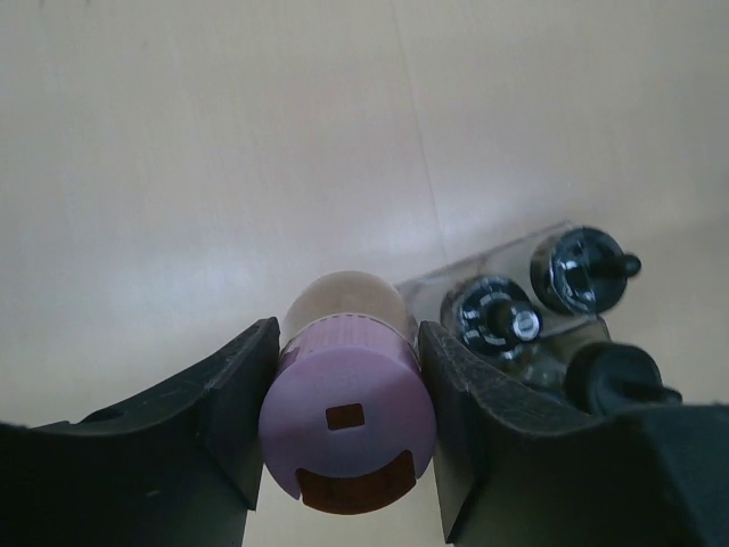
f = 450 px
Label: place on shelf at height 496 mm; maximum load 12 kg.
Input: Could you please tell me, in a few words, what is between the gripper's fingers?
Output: A container with a pinkish-purple top
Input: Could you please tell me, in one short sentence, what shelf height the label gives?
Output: The label gives a shelf height of 496 mm.
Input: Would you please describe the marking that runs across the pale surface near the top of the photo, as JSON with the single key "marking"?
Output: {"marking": "thin, faint line"}
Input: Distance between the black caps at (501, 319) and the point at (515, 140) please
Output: My estimate is 23.7 centimeters.
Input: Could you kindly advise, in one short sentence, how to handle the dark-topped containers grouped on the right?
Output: Lift them one at a time and keep them upright so they don't knock into each other.
